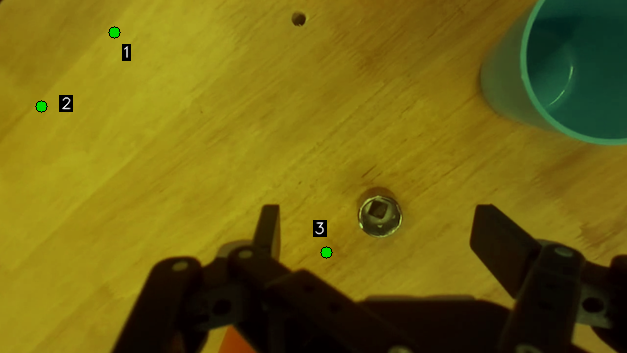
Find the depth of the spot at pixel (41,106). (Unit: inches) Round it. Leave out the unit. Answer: 11
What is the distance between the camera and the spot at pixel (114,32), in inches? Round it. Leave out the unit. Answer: 10
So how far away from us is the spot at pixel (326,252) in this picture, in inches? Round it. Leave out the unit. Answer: 10
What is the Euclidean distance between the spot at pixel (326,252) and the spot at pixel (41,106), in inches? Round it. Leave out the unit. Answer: 9
